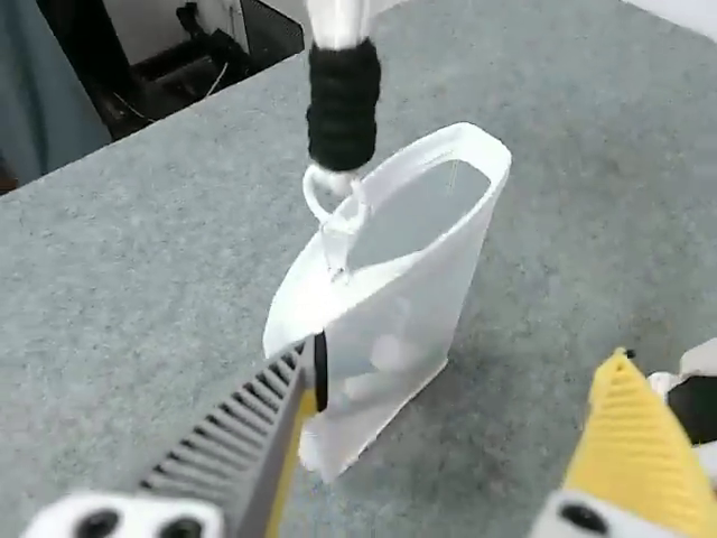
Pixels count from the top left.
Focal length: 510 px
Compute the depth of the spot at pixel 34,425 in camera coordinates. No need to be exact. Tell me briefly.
About 36 cm.
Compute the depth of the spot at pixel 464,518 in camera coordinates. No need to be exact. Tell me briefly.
About 32 cm.
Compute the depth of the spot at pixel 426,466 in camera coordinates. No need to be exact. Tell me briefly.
About 33 cm.
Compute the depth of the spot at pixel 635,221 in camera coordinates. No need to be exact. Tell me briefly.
About 43 cm.
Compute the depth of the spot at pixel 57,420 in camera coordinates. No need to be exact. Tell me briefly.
About 36 cm.
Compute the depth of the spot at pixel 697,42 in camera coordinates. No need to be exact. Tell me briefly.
About 56 cm.
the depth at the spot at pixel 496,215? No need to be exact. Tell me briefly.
About 44 cm.
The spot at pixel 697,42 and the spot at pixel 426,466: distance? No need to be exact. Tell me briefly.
Estimated: 55 cm.
